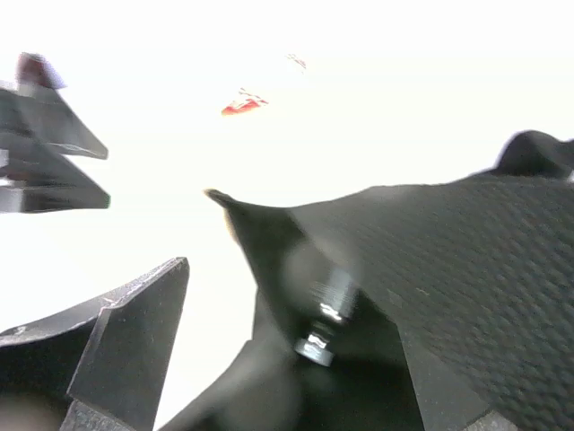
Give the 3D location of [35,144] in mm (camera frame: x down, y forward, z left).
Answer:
(-59, 273, 201)

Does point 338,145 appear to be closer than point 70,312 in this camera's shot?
No

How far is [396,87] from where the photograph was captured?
0.673 metres

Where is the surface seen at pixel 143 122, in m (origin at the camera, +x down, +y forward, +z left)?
(-0.178, 0.642, 0.269)

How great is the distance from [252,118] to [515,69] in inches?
16.37

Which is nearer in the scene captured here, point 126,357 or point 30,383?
point 30,383

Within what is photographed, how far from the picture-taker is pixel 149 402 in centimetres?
10.9

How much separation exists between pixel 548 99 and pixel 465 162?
6.51 inches

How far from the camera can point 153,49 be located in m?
0.623

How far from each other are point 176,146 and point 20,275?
0.306 metres

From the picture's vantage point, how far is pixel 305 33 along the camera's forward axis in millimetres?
643

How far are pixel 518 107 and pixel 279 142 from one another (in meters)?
0.365

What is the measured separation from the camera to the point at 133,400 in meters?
0.099

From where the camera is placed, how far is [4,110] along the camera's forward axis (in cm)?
26.5

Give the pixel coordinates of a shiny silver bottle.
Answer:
[327,319]

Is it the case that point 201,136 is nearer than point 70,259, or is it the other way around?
point 70,259

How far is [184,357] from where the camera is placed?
1.503 ft

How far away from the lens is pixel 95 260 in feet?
1.709
